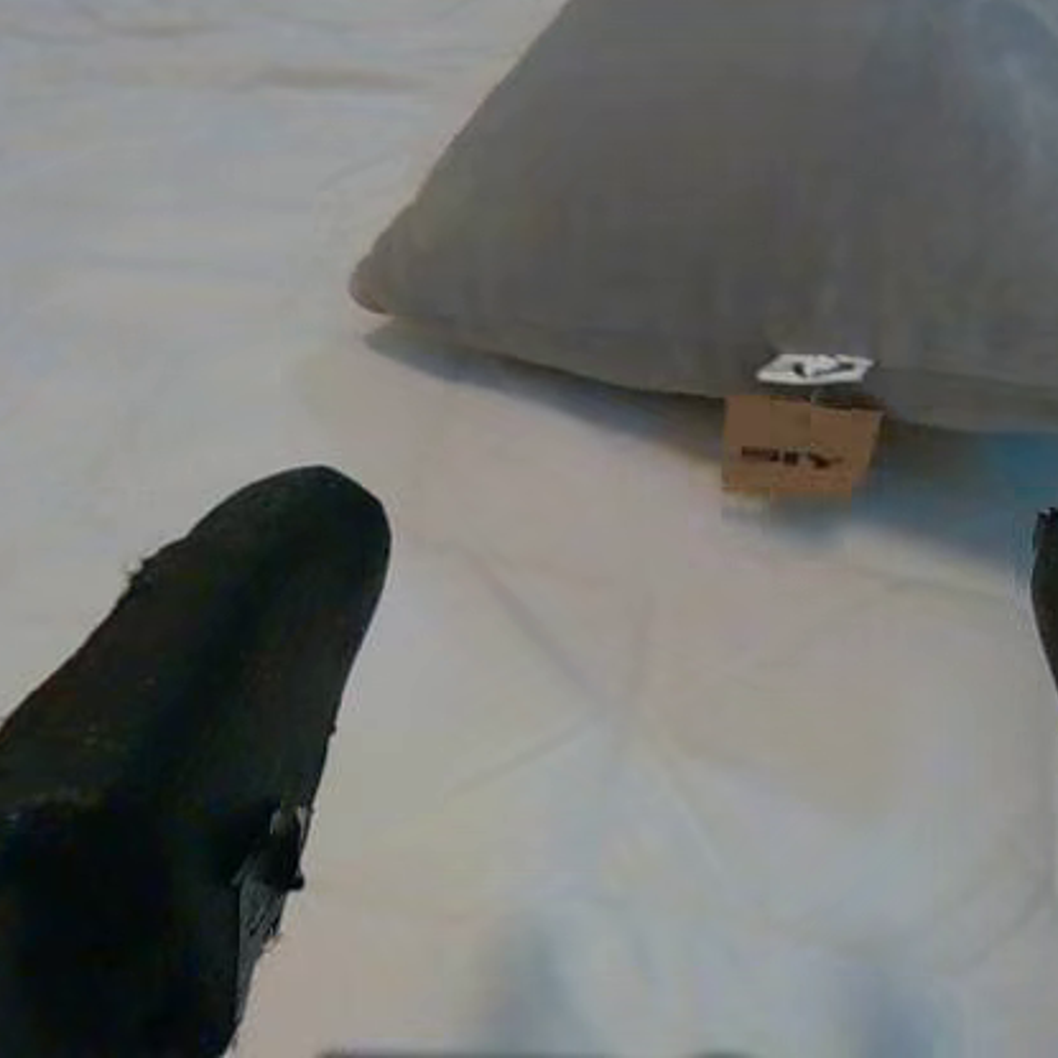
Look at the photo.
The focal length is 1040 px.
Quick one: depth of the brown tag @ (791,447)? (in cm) around 30.9 centimeters
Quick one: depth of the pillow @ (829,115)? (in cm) around 27.7 centimeters
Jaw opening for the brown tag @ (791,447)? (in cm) around 4.4 centimeters
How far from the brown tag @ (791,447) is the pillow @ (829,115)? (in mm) around 94 millimeters
